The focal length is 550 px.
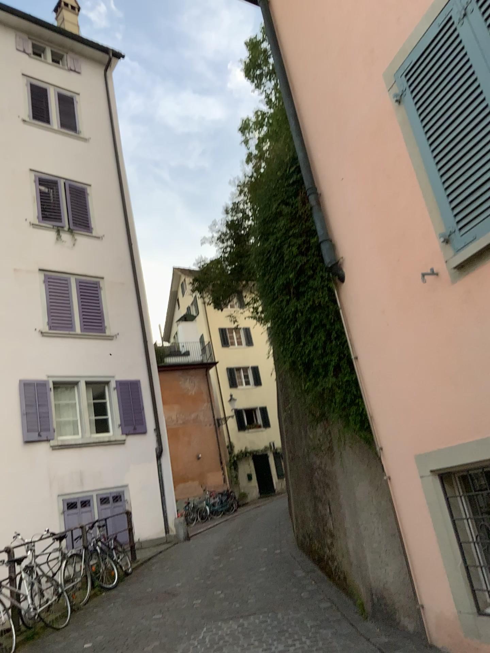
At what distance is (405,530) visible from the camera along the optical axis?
13.8 ft

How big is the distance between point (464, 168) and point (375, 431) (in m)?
2.21

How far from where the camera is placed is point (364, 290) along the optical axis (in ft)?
14.8

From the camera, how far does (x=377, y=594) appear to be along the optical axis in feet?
15.1

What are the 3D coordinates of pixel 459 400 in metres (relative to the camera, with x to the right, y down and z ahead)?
(1.37, 0.49, 3.52)

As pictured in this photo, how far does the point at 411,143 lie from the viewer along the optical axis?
3.77m

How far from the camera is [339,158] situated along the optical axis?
4.70m

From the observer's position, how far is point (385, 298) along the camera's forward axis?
4.22 meters

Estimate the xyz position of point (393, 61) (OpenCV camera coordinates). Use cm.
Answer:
(105, -189, 392)

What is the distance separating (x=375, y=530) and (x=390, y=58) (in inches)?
147

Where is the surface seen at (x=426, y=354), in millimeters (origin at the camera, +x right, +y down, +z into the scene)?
(1250, 207, 3799)

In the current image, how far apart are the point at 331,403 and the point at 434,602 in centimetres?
173

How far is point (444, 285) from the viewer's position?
3580 mm

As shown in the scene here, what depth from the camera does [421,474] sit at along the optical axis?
12.9 ft

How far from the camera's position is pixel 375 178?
13.8 ft
